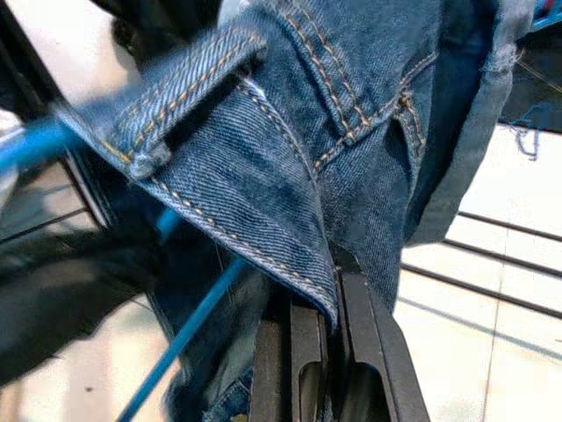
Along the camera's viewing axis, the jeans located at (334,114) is 106 mm out.
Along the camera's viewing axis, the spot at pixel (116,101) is 74 mm out.
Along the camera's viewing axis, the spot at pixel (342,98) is 108 mm out.
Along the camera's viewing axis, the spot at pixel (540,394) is 723 mm out.
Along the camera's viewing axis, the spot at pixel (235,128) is 80 mm out.
